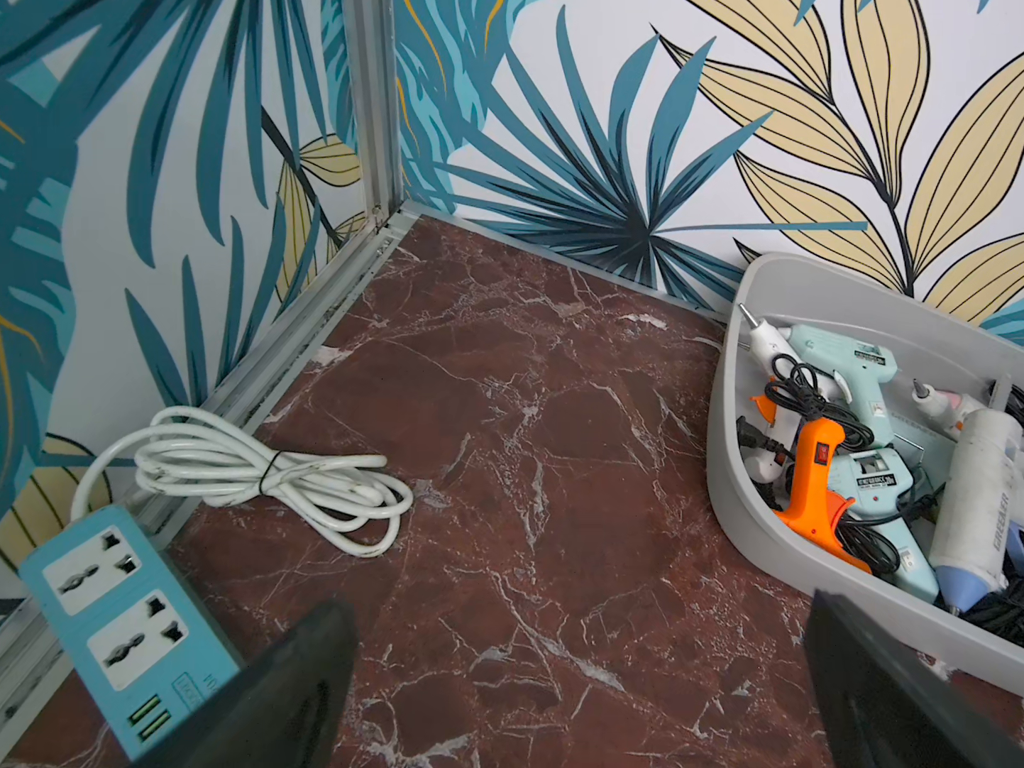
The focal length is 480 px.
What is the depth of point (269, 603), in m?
0.301
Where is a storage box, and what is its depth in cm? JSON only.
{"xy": [791, 289], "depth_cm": 53.3}
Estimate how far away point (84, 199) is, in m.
0.271
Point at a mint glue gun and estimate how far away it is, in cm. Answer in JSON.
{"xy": [862, 363], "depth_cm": 46.0}
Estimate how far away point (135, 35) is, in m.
0.270
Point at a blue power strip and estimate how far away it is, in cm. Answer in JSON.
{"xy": [152, 656], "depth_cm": 25.1}
